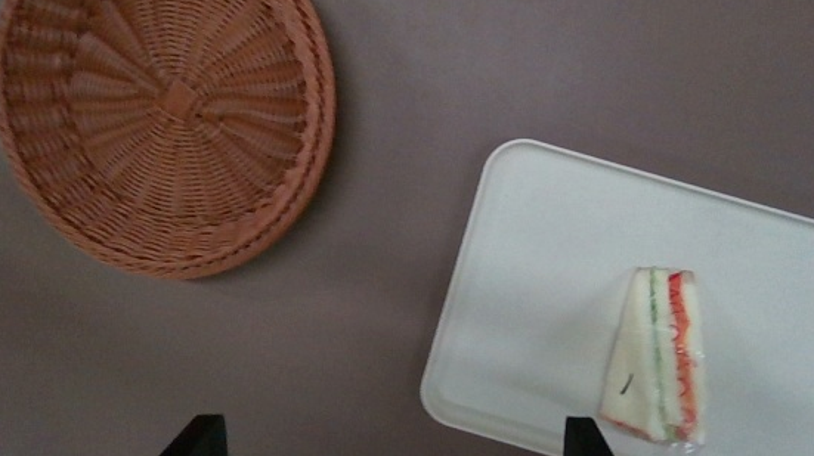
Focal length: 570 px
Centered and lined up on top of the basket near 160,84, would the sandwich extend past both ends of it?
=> no
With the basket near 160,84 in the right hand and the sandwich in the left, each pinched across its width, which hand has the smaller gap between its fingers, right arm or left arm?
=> left arm
